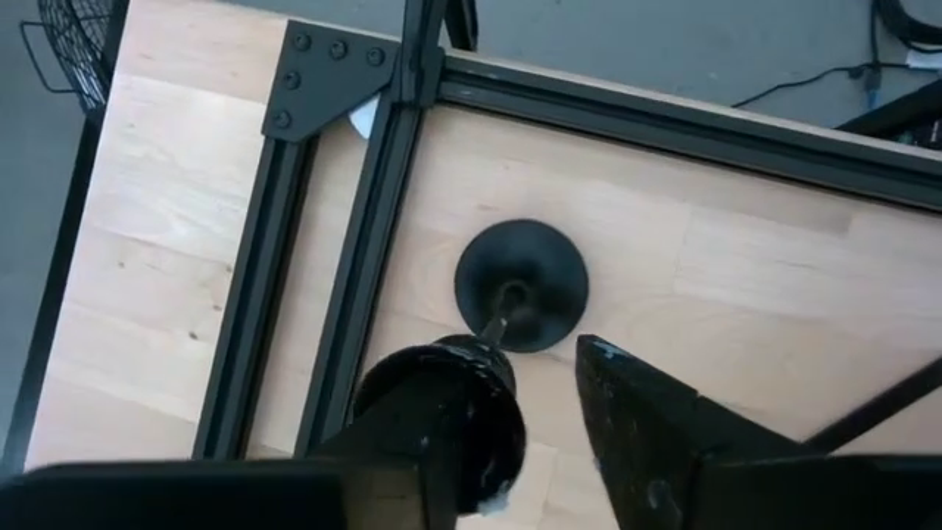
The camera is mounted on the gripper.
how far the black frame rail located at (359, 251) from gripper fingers 0.154 metres
